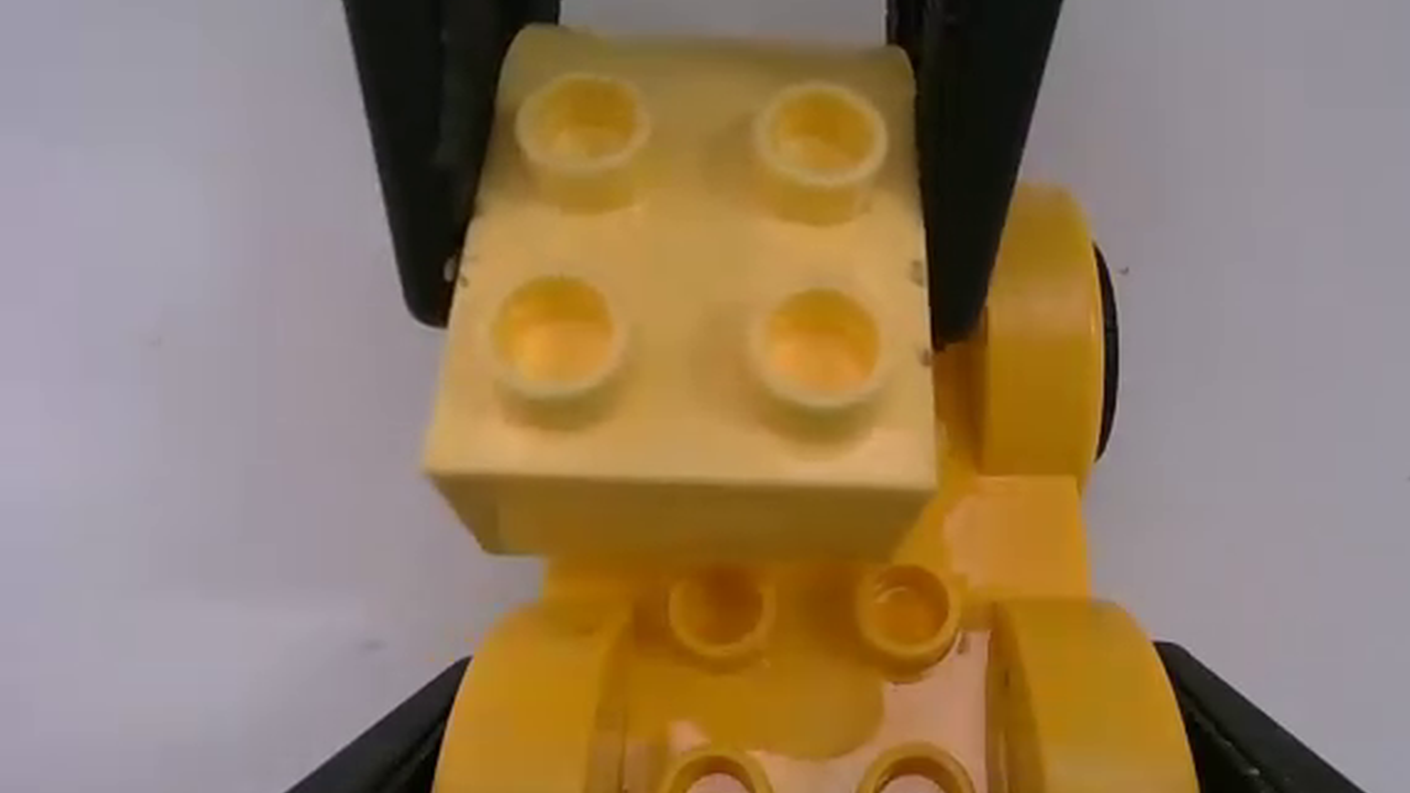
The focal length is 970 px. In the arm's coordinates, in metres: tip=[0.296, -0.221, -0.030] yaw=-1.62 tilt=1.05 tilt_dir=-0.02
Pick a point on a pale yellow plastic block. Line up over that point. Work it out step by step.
Pale yellow plastic block: at (702, 245)
Going straight down, the gripper lands at: (816, 705)
Error right in the picture ≈ -0.005 m
Error up in the picture ≈ 0.020 m
Picture right, in the arm's axes = (cos(yaw), sin(yaw)) = (cos(-1.62), sin(-1.62)) = (-0.049, -0.999)
Picture up, in the arm's axes = (-sin(yaw), cos(yaw)) = (0.999, -0.049)
Move = error right * picture right + error up * picture up = -0.005 * (-0.049, -0.999) + 0.020 * (0.999, -0.049) = (0.020, 0.004) m
Target = tip + move = (0.296, -0.221) + (0.020, 0.004) = (0.316, -0.217) m
Length of the move = sqrt(0.020^2 + 0.004^2) = 0.02040 m
Lined up before moving (within 0.02 m)? 0.02040 >= 0.02, so no
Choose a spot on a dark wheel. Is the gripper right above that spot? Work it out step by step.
Dark wheel: at (1109, 356)
Going straight down, the gripper lands at: (816, 705)
Error right in the picture ≈ 0.032 m
Error up in the picture ≈ 0.033 m
Picture right, in the arm's axes = (cos(yaw), sin(yaw)) = (cos(-1.62), sin(-1.62)) = (-0.049, -0.999)
Picture up, in the arm's axes = (-sin(yaw), cos(yaw)) = (0.999, -0.049)
Move = error right * picture right + error up * picture up = 0.032 * (-0.049, -0.999) + 0.033 * (0.999, -0.049) = (0.031, -0.034) m
Target = tip + move = (0.296, -0.221) + (0.031, -0.034) = (0.327, -0.255) m
Length of the move = sqrt(0.031^2 + (-0.034)^2) = 0.046 m
Lined up (within 0.02 m)? 0.046 >= 0.02, so no
